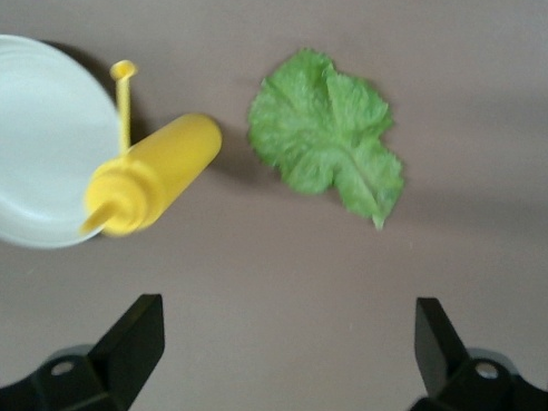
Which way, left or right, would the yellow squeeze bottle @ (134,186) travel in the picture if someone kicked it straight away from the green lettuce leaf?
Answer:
left
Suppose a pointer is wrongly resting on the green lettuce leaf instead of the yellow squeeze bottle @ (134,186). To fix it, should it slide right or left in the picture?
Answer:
left
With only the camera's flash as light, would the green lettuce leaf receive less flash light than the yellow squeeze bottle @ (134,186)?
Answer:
yes
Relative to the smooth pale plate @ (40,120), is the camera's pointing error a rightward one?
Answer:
yes
